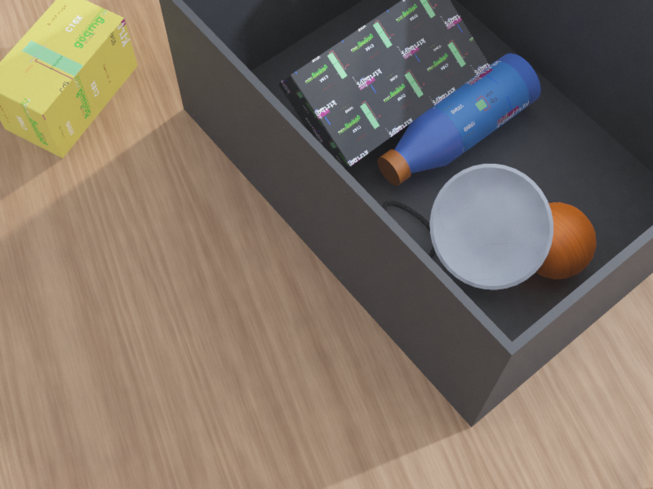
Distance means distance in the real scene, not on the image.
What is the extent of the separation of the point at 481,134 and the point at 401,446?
11.32 inches

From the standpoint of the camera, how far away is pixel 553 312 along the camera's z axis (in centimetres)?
58.9

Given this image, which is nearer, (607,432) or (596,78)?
(607,432)

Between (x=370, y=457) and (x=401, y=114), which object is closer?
(x=370, y=457)

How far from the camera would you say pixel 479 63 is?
0.821 metres

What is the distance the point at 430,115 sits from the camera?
800 millimetres

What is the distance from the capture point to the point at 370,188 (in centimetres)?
82.3

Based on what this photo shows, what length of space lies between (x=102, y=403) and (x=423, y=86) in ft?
1.266

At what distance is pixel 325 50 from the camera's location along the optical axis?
0.894 metres

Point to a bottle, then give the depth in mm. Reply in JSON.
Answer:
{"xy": [463, 118], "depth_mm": 799}

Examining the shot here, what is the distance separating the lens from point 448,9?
81.2 cm

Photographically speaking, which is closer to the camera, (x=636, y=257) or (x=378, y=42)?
(x=636, y=257)

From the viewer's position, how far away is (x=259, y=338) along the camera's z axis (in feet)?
2.492

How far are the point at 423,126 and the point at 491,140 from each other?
87mm

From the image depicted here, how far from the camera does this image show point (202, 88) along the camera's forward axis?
77.7 centimetres

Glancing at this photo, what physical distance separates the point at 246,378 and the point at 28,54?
0.348 metres

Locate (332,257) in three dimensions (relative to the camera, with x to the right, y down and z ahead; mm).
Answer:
(5, 11, 759)

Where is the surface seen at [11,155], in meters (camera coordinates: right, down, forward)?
(-0.292, -0.083, 0.839)
